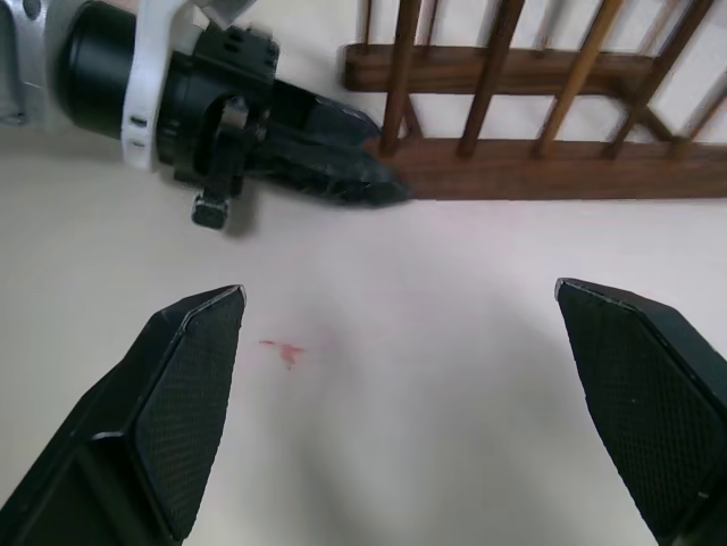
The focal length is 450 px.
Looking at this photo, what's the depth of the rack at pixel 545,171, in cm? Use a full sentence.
From the viewpoint of this photo, the rack at pixel 545,171 is 21.2cm away.
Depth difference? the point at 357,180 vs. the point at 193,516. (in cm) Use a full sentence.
The camera's distance to the point at 357,180 is greater than its distance to the point at 193,516 by 11.7cm.
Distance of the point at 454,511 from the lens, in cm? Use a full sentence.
In this image, the depth of the point at 454,511 is roughly 13.1cm.
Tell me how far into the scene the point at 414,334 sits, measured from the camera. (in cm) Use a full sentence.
In camera coordinates, the point at 414,334 has a depth of 16.9cm.
